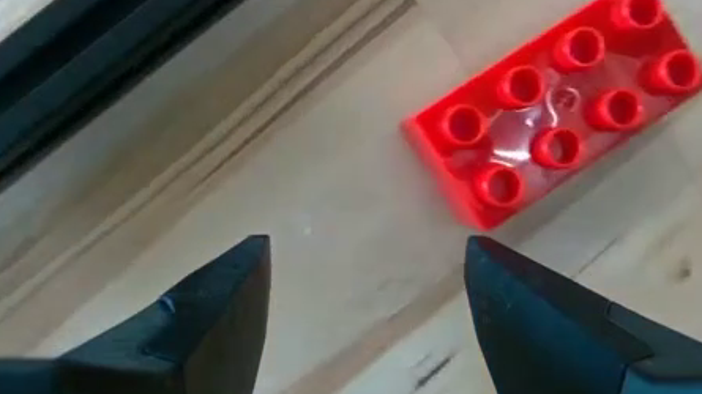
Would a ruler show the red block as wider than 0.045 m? No.
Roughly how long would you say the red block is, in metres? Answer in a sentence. The length of the red block is about 0.063 m.
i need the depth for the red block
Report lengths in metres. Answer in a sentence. The z-distance from the camera to the red block is 0.113 m.
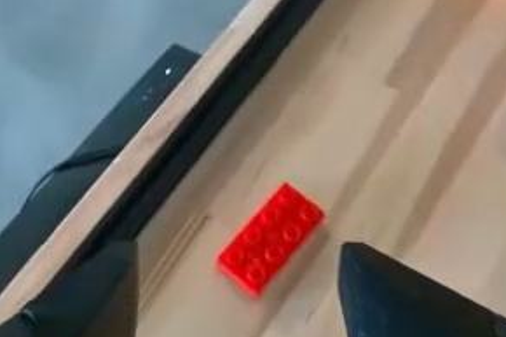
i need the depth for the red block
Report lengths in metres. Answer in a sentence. The z-distance from the camera to the red block is 0.323 m.
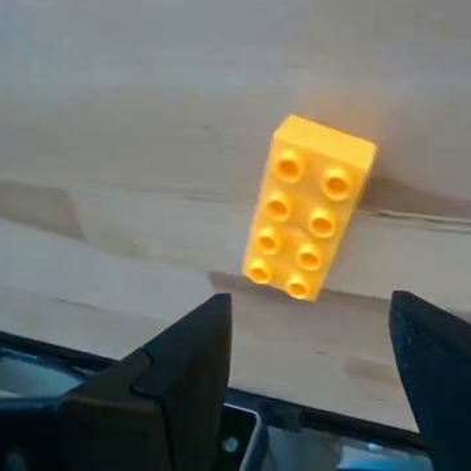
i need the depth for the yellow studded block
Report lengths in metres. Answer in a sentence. The z-distance from the camera to the yellow studded block is 0.137 m.
